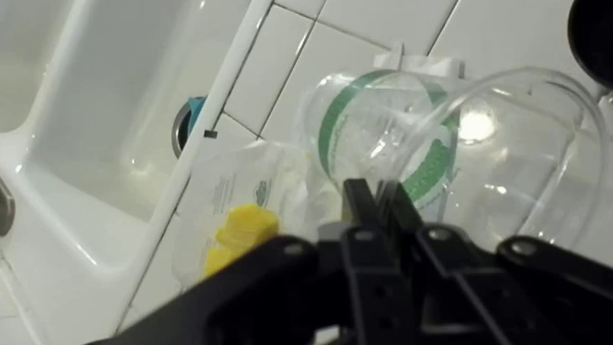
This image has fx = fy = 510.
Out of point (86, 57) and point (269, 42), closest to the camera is point (269, 42).
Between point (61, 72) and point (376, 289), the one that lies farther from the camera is point (61, 72).
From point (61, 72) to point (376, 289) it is 75.4 cm.
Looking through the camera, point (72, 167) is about 80.2 cm away.
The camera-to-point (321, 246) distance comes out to 13.1 cm.
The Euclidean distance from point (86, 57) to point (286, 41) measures 43.6 cm.
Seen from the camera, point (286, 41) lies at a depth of 44.9 cm.
